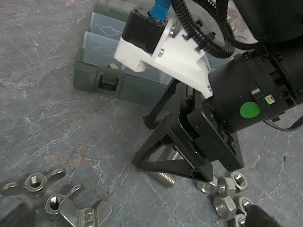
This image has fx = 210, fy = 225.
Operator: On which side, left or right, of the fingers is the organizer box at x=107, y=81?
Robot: left
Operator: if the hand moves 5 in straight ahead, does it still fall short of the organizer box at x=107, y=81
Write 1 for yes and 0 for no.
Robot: 1
